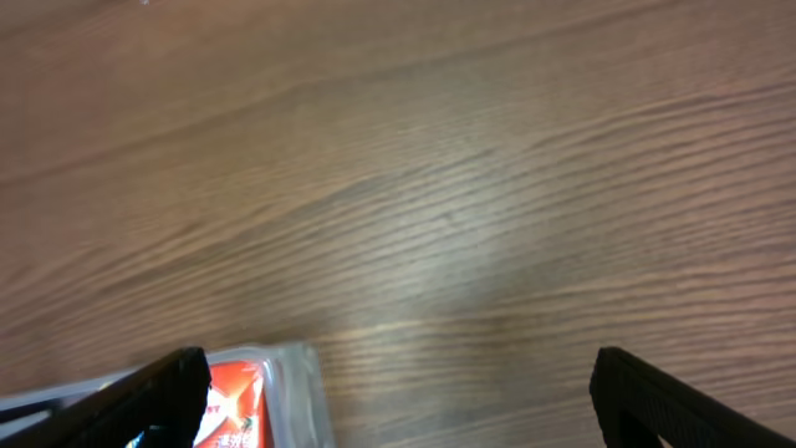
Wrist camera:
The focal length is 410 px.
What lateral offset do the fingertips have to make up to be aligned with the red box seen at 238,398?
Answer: left by 102 mm
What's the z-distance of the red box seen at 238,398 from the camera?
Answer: 260 mm
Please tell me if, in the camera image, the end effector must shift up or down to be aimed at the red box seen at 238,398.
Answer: down
